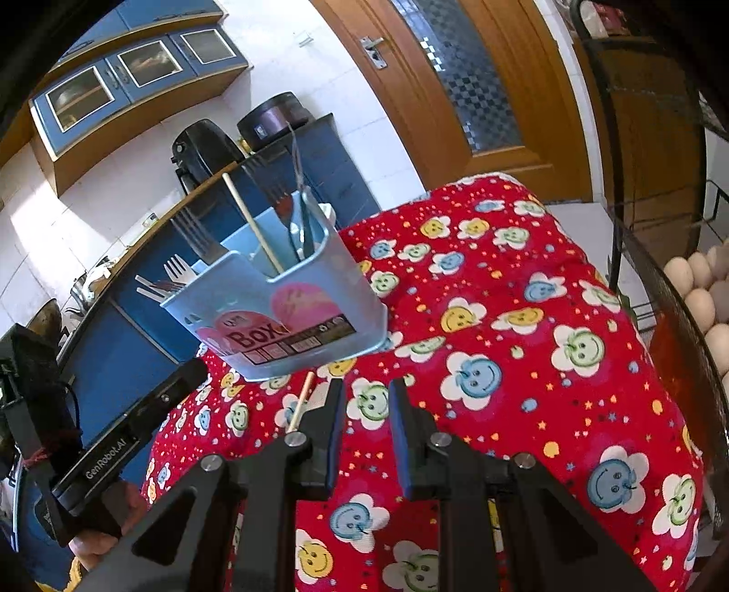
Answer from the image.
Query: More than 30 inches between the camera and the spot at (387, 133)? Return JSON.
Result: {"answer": true}
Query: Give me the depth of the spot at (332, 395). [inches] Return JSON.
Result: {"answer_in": 4}
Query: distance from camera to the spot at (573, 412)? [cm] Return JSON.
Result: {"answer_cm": 12}
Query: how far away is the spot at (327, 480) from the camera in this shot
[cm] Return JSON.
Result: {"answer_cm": 7}
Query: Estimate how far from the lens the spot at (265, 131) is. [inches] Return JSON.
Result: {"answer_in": 39}
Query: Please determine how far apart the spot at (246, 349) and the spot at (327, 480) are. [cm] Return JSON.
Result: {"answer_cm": 22}
